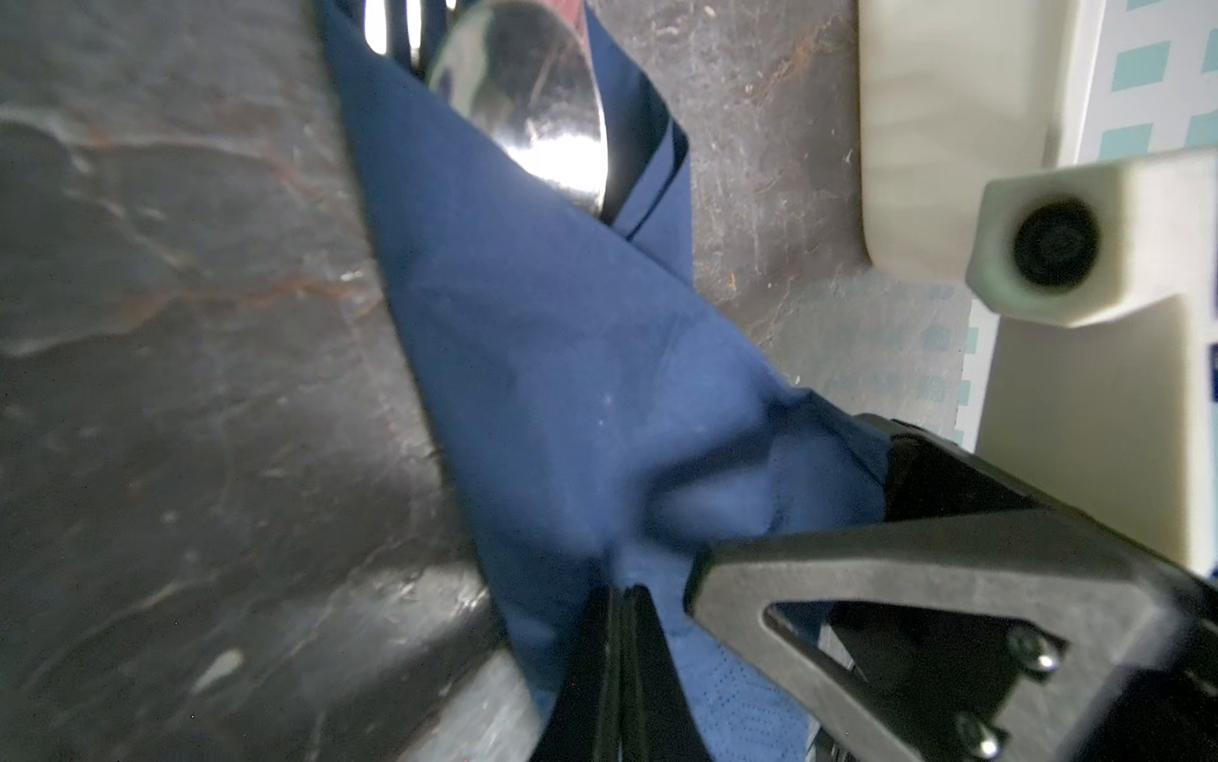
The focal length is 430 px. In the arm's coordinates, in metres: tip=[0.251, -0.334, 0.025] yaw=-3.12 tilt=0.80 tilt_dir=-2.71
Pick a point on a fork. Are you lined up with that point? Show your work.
Fork: pixel (376, 26)
Where the gripper would land if lowered straight down: (570, 581)
Offset right in the image ≈ -0.035 m
Offset up in the image ≈ 0.102 m
Image right, in the arm's axes = (cos(yaw), sin(yaw)) = (cos(-3.12), sin(-3.12)) = (-1.000, -0.022)
Image up, in the arm's axes = (-sin(yaw), cos(yaw)) = (0.022, -1.000)
Move = offset right × image right + offset up × image up = -0.035 × (-1.000, -0.022) + 0.102 × (0.022, -1.000) = (0.037, -0.101) m
New position = tip + move = (0.251, -0.334) + (0.037, -0.101) = (0.288, -0.435) m
Distance to move = √(0.037² + (-0.101)²) = 0.108 m
Lined up (within 0.02 m)? 0.108 ≥ 0.02, so no
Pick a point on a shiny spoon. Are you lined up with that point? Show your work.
Shiny spoon: pixel (533, 112)
Where the gripper would land if lowered straight down: (570, 581)
Offset right in the image ≈ -0.013 m
Offset up in the image ≈ 0.094 m
Image right, in the arm's axes = (cos(yaw), sin(yaw)) = (cos(-3.12), sin(-3.12)) = (-1.000, -0.022)
Image up, in the arm's axes = (-sin(yaw), cos(yaw)) = (0.022, -1.000)
Move = offset right × image right + offset up × image up = -0.013 × (-1.000, -0.022) + 0.094 × (0.022, -1.000) = (0.015, -0.094) m
New position = tip + move = (0.251, -0.334) + (0.015, -0.094) = (0.266, -0.428) m
Distance to move = √(0.015² + (-0.094)²) = 0.095 m
Lined up (within 0.02 m)? 0.095 ≥ 0.02, so no
